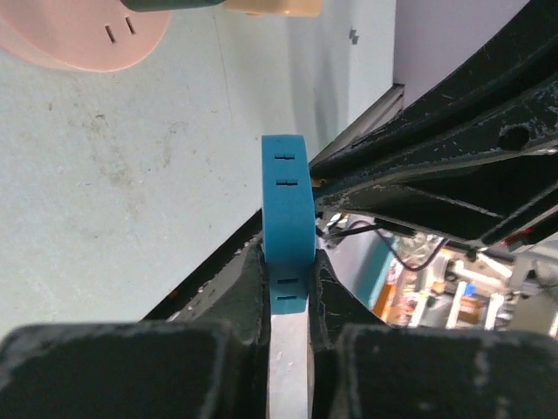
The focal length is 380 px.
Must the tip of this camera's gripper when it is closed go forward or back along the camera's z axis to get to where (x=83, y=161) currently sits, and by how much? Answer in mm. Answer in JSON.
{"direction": "forward", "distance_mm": 68}

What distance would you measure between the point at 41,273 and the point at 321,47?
349mm

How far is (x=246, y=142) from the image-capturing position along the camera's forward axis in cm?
34.1

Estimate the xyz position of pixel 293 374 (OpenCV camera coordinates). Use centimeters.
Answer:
(2.2, 24.1, 54.6)

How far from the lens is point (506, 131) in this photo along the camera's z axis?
11.6 centimetres

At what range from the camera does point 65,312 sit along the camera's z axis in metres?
0.229

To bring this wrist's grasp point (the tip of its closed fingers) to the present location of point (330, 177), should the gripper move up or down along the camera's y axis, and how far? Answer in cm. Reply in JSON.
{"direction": "up", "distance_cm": 3.2}

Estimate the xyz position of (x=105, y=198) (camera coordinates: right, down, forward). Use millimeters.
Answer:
(-106, -7, 234)

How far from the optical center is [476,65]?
130mm

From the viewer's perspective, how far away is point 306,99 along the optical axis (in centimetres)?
41.7

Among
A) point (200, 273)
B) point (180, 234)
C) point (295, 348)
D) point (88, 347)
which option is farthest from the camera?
point (295, 348)

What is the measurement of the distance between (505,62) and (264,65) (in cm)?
24.6

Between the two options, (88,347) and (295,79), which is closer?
(88,347)

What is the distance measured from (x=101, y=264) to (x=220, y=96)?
5.97 inches

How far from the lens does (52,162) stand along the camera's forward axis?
20.3cm

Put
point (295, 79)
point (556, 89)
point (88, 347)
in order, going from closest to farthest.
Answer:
point (88, 347), point (556, 89), point (295, 79)

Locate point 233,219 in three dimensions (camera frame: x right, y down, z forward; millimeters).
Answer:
(-42, 9, 350)

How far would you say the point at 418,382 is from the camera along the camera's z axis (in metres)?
0.031

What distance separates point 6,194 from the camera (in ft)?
0.616

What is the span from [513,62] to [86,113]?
0.206 meters

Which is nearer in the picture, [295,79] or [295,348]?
[295,79]

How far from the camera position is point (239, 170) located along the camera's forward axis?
34.2 cm

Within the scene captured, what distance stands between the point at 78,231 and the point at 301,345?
40.1 centimetres

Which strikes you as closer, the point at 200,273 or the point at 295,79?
the point at 200,273

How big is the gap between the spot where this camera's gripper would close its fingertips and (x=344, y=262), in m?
0.504

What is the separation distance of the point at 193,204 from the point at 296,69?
18.3 cm

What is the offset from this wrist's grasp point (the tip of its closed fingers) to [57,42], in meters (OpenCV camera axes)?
(-0.101, -0.090, 0.016)
